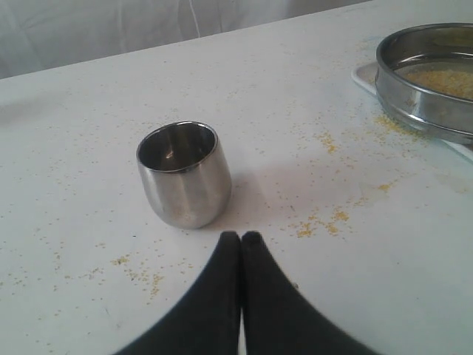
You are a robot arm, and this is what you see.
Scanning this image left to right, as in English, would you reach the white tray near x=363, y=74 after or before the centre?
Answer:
after
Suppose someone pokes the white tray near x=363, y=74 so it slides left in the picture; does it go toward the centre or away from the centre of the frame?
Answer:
toward the centre
